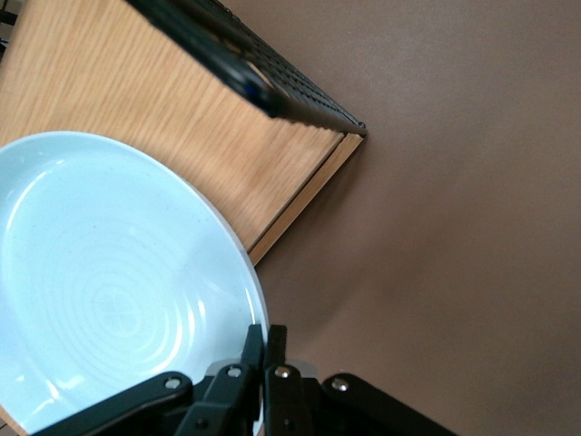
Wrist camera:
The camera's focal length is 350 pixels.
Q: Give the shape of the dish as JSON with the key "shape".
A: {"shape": "round"}
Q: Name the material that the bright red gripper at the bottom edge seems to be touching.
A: The gripper is black, not red; it's at the plate's rim.
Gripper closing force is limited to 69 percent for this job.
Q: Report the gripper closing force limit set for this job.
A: The gripper closing force is limited to 69 percent.
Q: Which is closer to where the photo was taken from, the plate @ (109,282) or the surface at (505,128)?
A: plate @ (109,282)
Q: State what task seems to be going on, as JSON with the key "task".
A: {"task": "gripping a plate by its rim, to pick it up or put it down"}
